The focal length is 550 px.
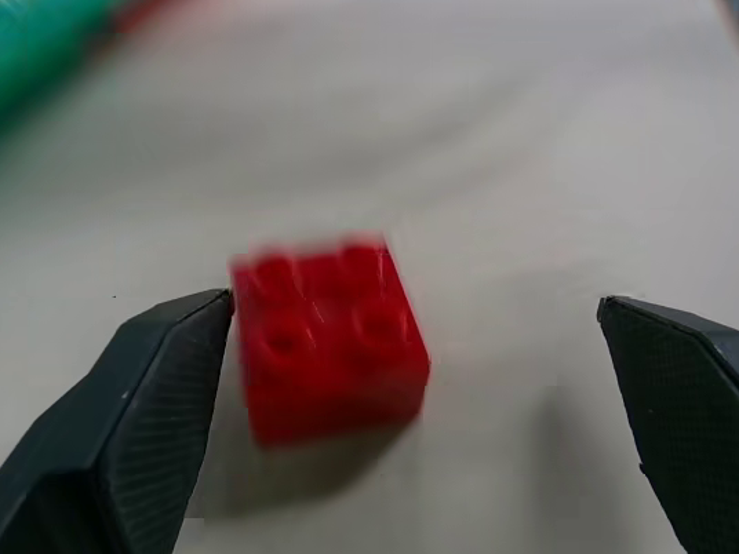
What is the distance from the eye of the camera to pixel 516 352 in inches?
4.68

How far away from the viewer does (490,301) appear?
0.416ft

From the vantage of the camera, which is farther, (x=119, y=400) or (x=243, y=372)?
(x=243, y=372)

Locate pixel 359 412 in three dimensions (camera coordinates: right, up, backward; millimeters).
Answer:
(-2, -25, -102)

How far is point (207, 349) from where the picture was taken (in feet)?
0.29

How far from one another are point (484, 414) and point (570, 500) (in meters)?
0.02

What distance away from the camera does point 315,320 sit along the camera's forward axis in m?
0.10

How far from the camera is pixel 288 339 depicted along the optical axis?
3.60 inches

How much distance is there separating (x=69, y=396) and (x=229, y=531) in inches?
1.74

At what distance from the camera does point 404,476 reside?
0.339 ft

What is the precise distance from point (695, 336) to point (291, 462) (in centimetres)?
7.3

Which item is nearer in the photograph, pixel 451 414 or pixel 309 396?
pixel 309 396

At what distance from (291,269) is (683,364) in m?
0.07

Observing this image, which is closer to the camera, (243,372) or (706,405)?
(706,405)

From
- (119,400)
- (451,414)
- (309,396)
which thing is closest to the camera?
(119,400)

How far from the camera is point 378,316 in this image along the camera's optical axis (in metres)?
0.10

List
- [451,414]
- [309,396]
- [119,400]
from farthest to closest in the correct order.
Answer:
[451,414]
[309,396]
[119,400]

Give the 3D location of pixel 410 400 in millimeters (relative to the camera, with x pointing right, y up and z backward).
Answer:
(8, -24, -104)

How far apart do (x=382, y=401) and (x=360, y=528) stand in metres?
0.02

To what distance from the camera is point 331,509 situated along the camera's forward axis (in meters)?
0.10

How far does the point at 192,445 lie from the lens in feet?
0.26

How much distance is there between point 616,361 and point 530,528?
3.3 cm

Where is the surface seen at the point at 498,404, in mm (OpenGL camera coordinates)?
(27, -26, -112)
